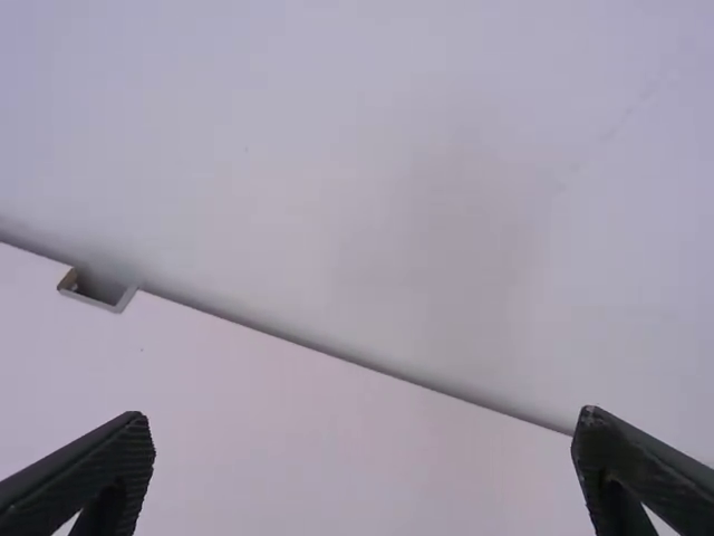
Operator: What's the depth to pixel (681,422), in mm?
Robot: I'd estimate 454 mm.
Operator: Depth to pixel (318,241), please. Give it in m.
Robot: The depth is 0.362 m.
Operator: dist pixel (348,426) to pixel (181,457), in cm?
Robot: ~15.2 cm
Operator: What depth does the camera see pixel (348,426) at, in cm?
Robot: Approximately 42.6 cm.
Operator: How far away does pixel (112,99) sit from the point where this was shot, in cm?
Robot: Roughly 30.1 cm.
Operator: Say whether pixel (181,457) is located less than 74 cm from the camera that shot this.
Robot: yep
